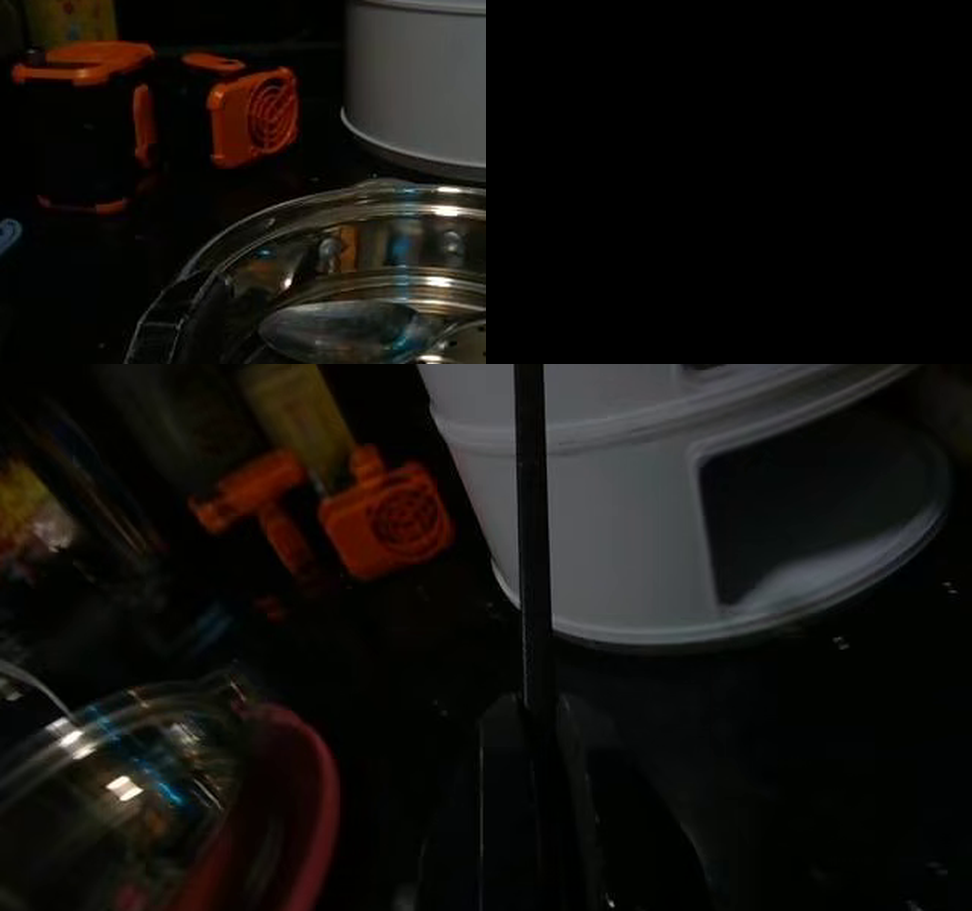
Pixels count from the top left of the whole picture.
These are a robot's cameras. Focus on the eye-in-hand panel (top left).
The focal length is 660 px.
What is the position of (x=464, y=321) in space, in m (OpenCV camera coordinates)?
(0.084, 0.053, 0.239)

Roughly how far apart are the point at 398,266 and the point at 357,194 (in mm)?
34

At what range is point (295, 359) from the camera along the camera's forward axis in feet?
0.773

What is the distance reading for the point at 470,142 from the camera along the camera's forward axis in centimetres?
40.5

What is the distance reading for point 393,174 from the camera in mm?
433

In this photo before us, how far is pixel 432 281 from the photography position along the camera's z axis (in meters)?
0.257

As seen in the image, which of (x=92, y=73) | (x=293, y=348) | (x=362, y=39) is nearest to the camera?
(x=293, y=348)

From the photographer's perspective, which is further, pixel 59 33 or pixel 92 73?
pixel 59 33

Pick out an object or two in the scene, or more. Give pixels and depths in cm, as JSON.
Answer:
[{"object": "spoon", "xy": [353, 332], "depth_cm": 23.9}]

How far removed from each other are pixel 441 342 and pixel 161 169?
0.250 meters

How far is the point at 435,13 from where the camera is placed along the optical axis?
15.38 inches

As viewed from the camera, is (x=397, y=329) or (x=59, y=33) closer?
(x=397, y=329)

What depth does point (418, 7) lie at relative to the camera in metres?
0.393

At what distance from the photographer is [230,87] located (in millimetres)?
420

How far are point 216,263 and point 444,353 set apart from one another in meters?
0.094

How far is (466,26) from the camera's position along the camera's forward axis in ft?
1.257

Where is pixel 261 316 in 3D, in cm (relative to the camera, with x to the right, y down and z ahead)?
(0.8, 5.1, 24.9)

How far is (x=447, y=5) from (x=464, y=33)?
19mm
